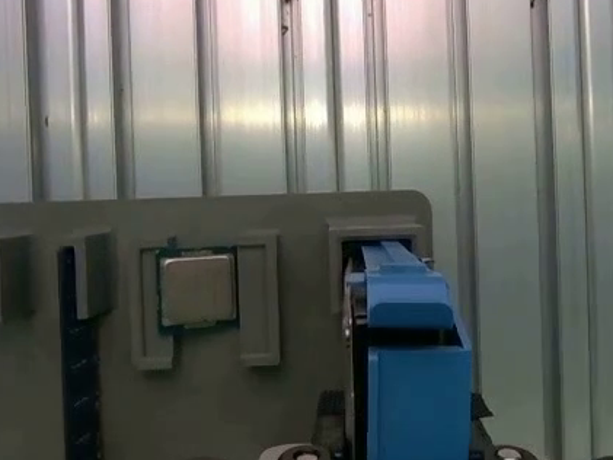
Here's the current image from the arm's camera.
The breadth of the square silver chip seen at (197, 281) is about 3 centimeters.
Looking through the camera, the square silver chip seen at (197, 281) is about 26 centimeters away.
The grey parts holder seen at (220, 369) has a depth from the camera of 26 centimeters.
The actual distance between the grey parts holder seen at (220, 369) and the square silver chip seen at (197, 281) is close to 4 centimeters.
